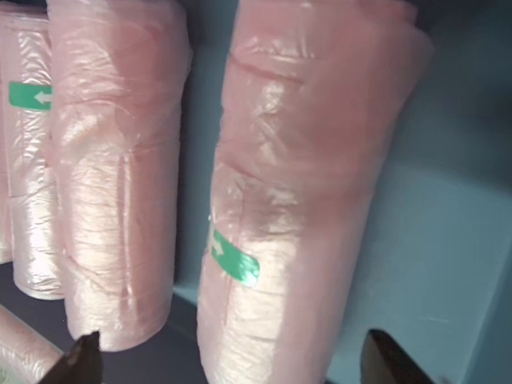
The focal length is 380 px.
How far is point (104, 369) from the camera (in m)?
0.18
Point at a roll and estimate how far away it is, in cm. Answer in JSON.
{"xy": [123, 54], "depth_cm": 12.9}
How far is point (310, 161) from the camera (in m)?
0.10
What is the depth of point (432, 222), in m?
0.13
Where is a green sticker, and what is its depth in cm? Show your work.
Pixel: (239, 264)
Opposite edges: (210, 243), (257, 278)
Size in pixels = √((257 - 210)² + (278 - 243)²) = 59 px
Real size ≈ 1.8 cm
Depth = focal length × real size / size in pixels = 380 × 1.8 / 59 = 11.6 cm
